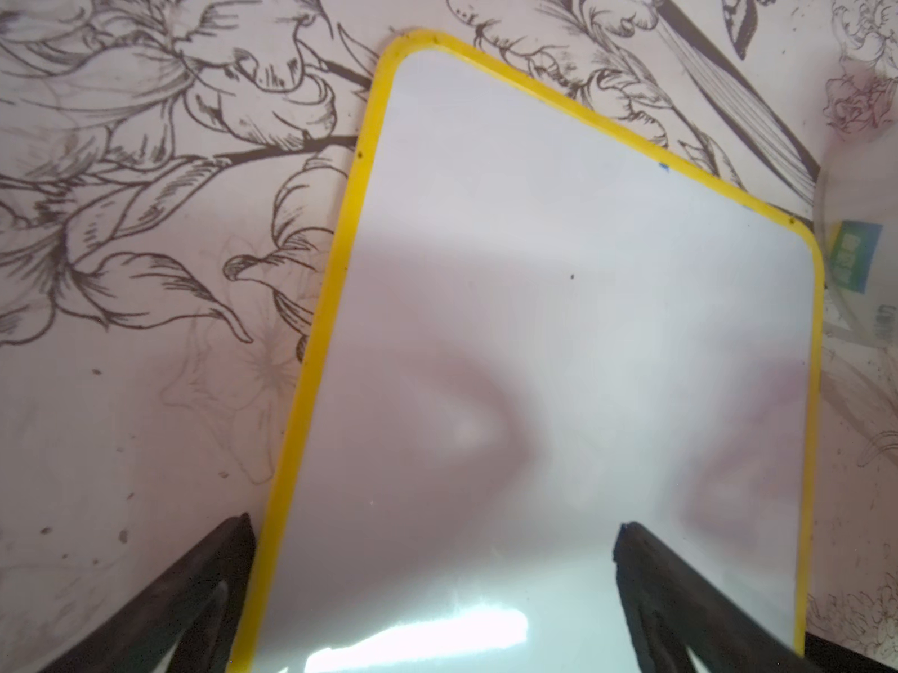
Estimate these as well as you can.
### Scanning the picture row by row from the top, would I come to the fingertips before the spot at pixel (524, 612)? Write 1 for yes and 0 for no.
1

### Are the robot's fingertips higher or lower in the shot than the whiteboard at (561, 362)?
lower

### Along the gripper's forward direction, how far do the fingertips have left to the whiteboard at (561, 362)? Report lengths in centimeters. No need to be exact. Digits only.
5

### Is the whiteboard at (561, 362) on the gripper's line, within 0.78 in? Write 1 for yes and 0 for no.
0

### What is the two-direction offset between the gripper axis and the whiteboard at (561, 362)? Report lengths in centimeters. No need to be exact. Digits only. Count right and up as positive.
[4, 2]

